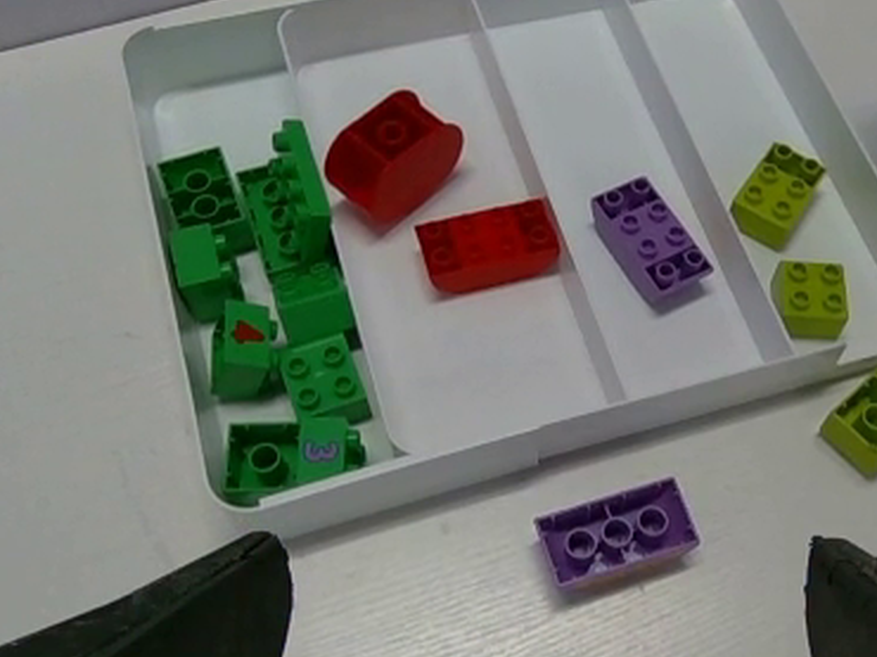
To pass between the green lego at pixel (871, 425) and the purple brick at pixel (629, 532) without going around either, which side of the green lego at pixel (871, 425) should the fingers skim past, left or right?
Left
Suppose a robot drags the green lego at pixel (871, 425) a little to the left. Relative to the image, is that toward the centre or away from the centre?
Toward the centre
